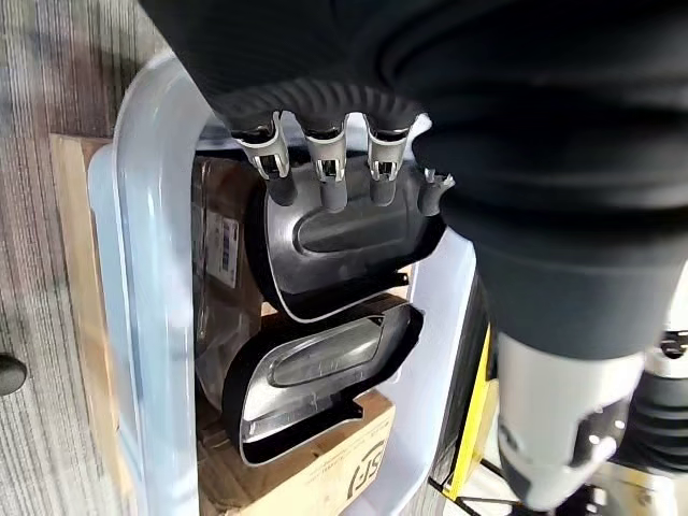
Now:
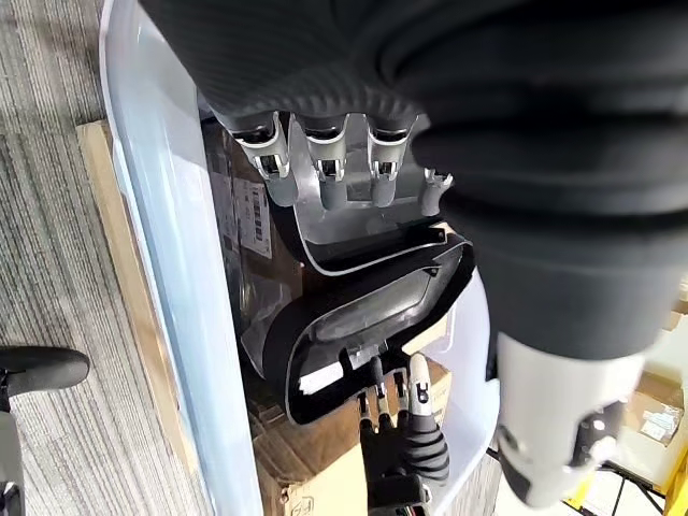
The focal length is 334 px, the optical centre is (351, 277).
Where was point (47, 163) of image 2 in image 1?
[14, 166]
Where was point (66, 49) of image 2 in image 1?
[51, 59]
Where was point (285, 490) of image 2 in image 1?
[222, 515]
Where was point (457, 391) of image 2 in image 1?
[400, 424]
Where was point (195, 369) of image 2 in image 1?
[153, 397]
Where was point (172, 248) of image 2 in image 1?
[149, 292]
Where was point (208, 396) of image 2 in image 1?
[162, 422]
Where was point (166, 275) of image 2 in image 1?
[139, 314]
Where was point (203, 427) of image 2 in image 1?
[154, 451]
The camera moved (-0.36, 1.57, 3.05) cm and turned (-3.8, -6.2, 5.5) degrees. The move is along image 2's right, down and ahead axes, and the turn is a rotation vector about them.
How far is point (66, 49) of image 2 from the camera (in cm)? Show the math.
Same point in image 1: (51, 59)
Lens distortion: small
With the camera's turn undone = (51, 59) rotated by (3.8, 6.2, -5.5) degrees = (81, 75)
Shift in y = 75 - 49 = 26 px
Pixels from centre = 75 - 277 = -202 px
Depth = (focal length · move down - pixels from centre · move ahead) / shift = (334 · 1.57 - (-202) · 3.05) / 26 = (524.38 - (-616.1)) / 26 = 1140.48 / 26 = 43.9 cm
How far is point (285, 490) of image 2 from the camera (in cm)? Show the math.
Same point in image 1: (222, 515)
Lens distortion: small
With the camera's turn undone = (222, 515) rotated by (3.8, 6.2, -5.5) degrees = (287, 485)
Shift in y = 485 - 490 = -5 px, too small to triangulate
Estimated depth ≈ 27.4 cm
